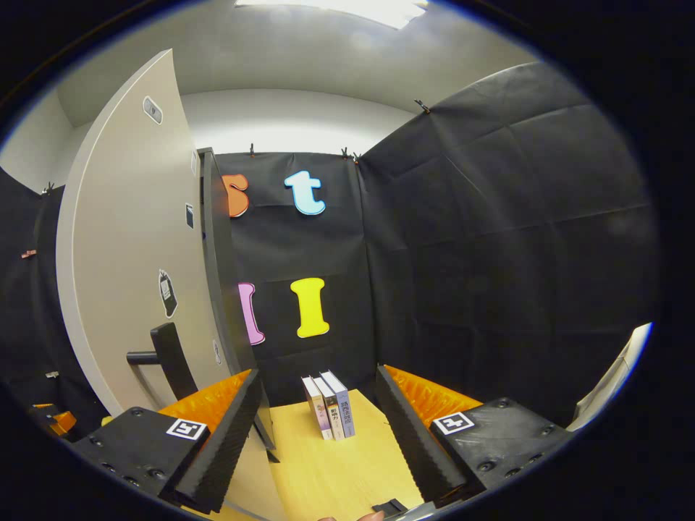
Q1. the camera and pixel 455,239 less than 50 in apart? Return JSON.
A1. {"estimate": true}

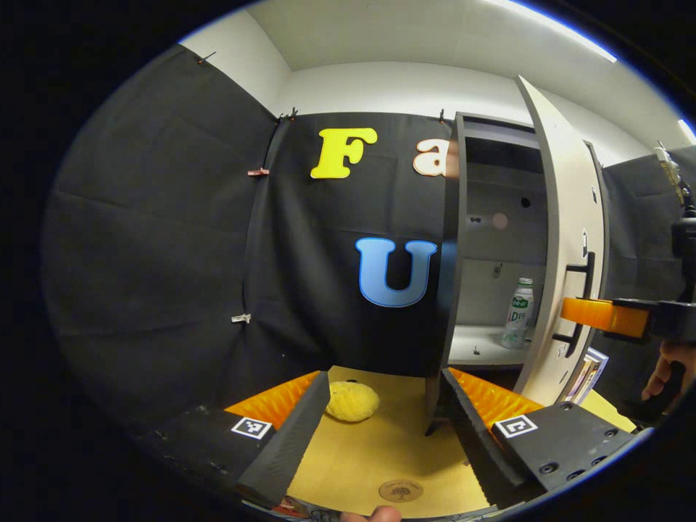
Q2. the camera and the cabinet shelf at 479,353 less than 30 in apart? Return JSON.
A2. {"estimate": true}

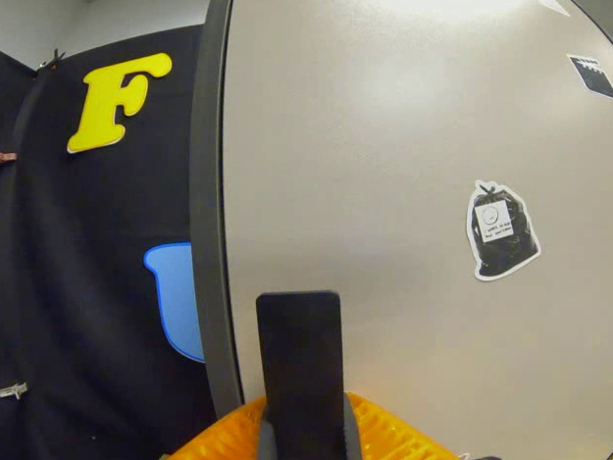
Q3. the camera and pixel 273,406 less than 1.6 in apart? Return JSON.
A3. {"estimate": false}

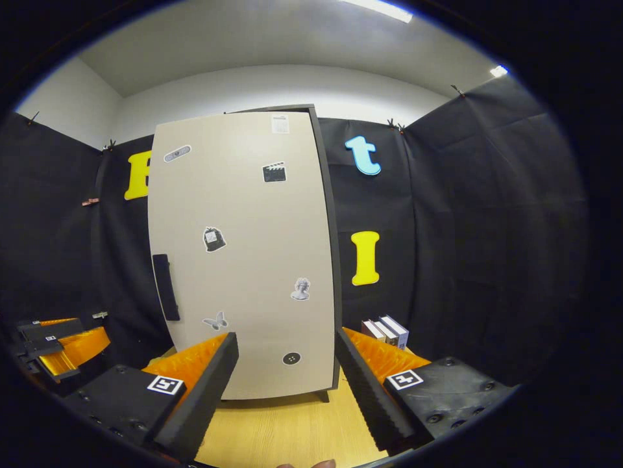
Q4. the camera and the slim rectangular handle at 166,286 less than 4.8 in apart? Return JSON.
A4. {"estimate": false}

